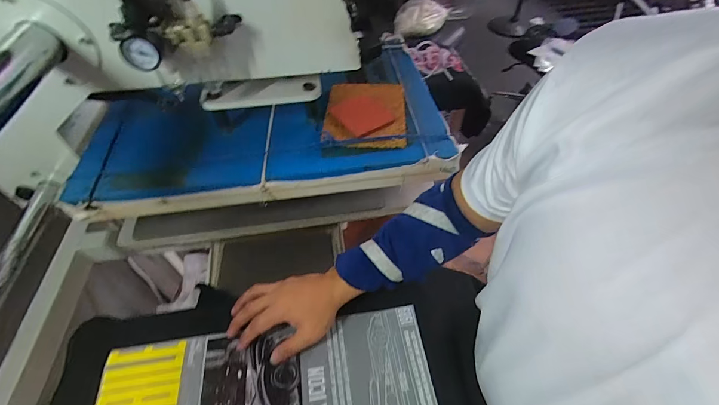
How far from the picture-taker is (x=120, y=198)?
0.496 meters

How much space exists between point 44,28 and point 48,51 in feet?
0.087

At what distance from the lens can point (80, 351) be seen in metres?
0.506

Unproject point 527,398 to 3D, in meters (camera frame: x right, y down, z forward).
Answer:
(0.140, 0.164, 0.281)

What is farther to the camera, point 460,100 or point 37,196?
point 460,100

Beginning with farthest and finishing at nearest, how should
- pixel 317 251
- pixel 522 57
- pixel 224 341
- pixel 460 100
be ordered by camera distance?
pixel 522 57, pixel 460 100, pixel 317 251, pixel 224 341

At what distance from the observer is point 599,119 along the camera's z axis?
21.1 cm

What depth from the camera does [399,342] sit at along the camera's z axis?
46.6 centimetres

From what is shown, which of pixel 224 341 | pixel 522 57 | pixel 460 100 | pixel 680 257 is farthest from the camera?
pixel 522 57

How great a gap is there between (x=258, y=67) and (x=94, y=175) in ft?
1.006

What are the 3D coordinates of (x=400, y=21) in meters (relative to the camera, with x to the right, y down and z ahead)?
(0.231, -1.023, 1.893)

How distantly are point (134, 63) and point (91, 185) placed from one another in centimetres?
23.3

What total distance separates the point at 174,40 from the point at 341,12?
0.723 feet

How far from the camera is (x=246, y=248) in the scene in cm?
86.7

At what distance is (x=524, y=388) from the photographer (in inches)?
11.20

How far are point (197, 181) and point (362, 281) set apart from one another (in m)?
0.292

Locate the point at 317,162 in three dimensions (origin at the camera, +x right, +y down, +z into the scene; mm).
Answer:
(-67, -63, 531)

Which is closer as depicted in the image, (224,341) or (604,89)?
(604,89)

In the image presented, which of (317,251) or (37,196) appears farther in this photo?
(317,251)

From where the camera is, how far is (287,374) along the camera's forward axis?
442 millimetres

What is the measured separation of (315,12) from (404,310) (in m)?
0.451

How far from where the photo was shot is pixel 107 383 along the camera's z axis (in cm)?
43.7

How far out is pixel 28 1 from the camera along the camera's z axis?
1.290 feet
